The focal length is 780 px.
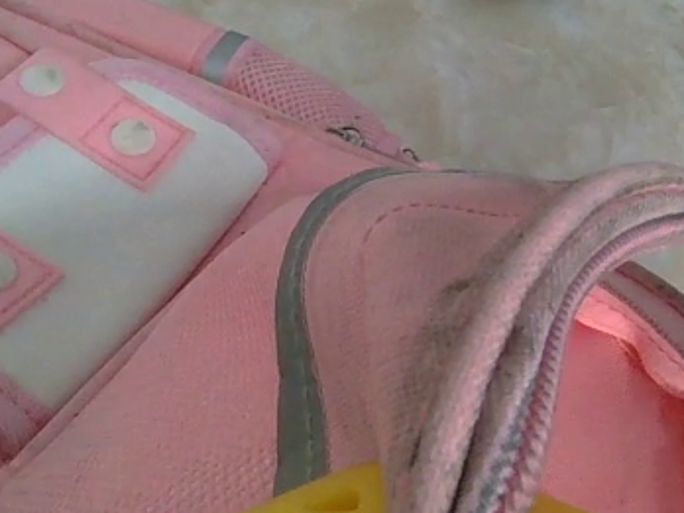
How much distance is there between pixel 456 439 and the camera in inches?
2.66

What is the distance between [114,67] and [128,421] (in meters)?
0.125

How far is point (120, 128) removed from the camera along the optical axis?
0.238m

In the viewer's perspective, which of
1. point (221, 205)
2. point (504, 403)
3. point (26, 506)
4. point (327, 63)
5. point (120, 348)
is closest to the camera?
point (504, 403)

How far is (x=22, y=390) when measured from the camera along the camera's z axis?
19.4 cm

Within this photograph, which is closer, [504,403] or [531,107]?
[504,403]

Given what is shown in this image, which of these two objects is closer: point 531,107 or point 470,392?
point 470,392

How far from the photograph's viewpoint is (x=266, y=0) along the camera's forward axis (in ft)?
1.387

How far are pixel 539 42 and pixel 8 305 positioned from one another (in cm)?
37.1

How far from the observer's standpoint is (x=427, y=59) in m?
0.435

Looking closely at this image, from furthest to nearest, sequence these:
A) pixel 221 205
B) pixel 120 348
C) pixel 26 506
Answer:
pixel 221 205 > pixel 120 348 > pixel 26 506

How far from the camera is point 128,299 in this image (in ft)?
0.695

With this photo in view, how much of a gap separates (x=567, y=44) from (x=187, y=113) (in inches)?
12.37

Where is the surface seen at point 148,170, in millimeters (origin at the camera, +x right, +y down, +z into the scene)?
(-57, -26, 233)

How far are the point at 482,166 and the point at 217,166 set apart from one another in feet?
0.644

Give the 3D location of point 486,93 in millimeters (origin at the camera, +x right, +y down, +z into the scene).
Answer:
(83, -93, 433)

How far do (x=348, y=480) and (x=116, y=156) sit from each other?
0.552ft

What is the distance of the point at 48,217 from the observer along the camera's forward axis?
21.7 cm

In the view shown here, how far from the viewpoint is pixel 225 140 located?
0.249 metres

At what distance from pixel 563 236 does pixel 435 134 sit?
33.0cm

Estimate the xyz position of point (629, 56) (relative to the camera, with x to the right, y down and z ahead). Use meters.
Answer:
(0.191, -0.133, 0.494)

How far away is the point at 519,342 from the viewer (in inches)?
2.86

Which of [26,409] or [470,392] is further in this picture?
[26,409]
